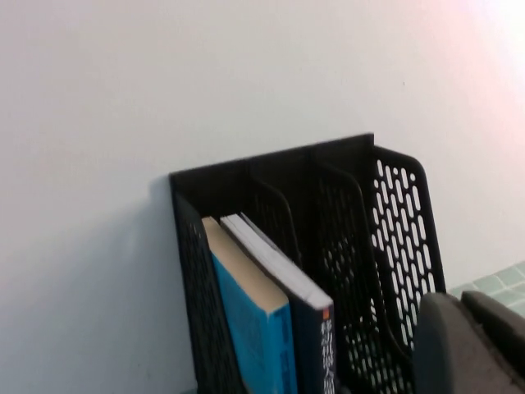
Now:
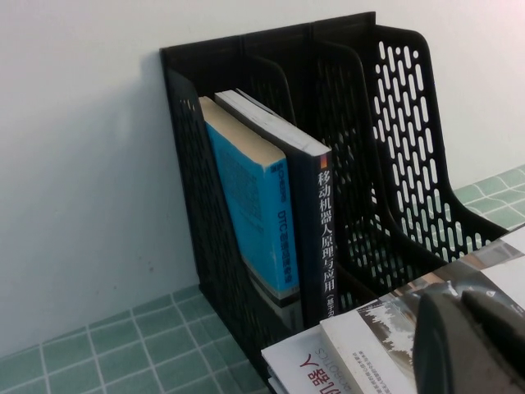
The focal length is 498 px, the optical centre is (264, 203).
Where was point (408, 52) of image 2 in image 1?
[405, 174]
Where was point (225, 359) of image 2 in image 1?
out of view
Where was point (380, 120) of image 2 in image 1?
[378, 229]
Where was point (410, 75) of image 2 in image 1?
[407, 194]
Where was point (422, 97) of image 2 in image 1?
[419, 216]
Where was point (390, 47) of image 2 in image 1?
[387, 166]
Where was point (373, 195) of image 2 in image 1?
[373, 312]
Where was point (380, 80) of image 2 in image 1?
[378, 193]
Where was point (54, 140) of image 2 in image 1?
[64, 258]
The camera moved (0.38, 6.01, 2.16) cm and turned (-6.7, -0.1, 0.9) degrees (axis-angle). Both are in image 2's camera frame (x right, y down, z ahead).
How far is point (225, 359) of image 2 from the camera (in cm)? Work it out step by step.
Same point in image 1: out of view, so can't triangulate
Depth by eye ≈ 52.4 cm
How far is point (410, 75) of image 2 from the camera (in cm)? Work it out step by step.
Same point in image 1: (407, 194)
Lens distortion: small
With the camera's turn undone = (407, 194) rotated by (6.7, 0.1, -0.9) degrees = (409, 133)
Shift in y = 133 - 75 = 58 px
Pixels from centre = 133 - 203 = -70 px
Depth = (focal length * move down - pixels from centre * move ahead) / shift = (498 * 6.01 - (-70) * 2.16) / 58 = (2992.98 - (-151.2)) / 58 = 3144.18 / 58 = 54.2 cm
